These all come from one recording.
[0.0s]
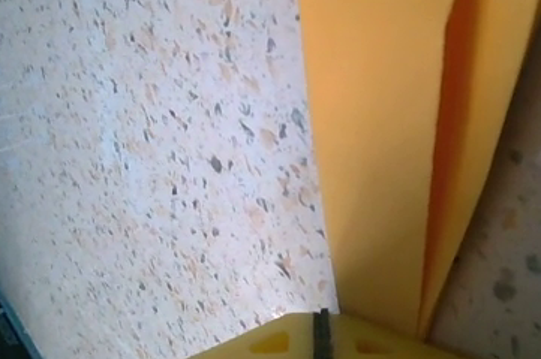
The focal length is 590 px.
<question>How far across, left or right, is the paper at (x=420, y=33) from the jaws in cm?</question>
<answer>1.0 centimeters right, approximately.</answer>
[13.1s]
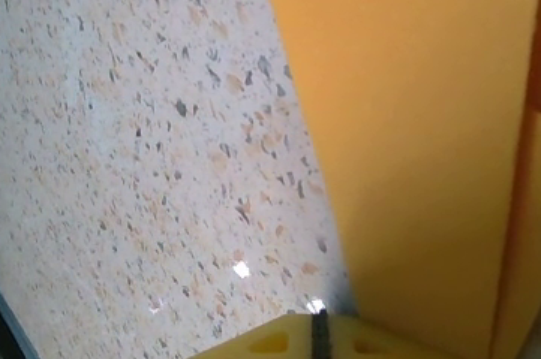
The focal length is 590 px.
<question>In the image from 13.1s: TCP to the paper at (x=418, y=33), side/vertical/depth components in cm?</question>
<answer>1.0 centimeters right, 5.3 centimeters up and 0.7 centimeters back, relative to the hand.</answer>
